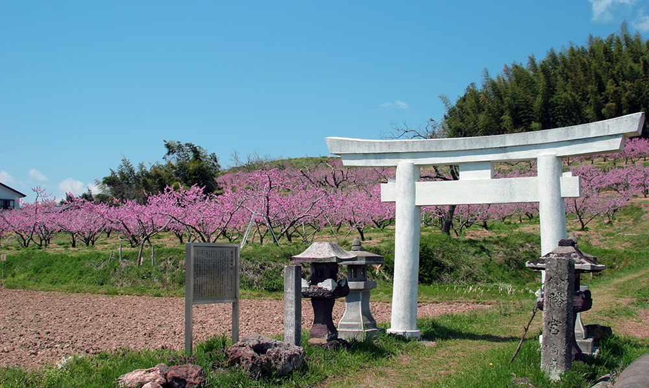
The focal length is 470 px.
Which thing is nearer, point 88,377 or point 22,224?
point 88,377

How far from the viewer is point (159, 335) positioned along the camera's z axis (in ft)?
30.0

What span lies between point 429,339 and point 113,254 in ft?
46.6

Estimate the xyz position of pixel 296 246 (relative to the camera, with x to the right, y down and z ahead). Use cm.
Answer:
(-101, 192, 1720)

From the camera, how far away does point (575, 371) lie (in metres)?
5.47

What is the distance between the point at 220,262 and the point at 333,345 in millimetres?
2154

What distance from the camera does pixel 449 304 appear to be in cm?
1351

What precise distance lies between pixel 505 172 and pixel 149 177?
34.3 m

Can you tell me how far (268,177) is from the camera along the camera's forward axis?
18.9m

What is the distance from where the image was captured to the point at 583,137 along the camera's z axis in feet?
24.6

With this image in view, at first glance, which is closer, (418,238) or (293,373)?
(293,373)

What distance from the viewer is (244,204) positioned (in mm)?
21219

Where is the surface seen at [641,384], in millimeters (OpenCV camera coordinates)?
(2845, 1709, 4203)

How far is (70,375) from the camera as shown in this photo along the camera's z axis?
553 centimetres

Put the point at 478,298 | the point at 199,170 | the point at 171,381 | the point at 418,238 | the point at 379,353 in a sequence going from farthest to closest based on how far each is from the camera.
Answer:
the point at 199,170, the point at 478,298, the point at 418,238, the point at 379,353, the point at 171,381

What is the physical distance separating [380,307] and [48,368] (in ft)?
28.9

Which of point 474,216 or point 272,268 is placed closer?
point 272,268

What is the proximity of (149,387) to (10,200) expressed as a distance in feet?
183

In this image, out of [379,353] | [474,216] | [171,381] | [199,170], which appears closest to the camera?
[171,381]

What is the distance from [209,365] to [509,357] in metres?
4.02

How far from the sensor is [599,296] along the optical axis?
1322 centimetres

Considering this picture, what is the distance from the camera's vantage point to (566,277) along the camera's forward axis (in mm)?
5320

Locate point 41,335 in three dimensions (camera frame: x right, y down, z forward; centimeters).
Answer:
(-550, 275, 909)
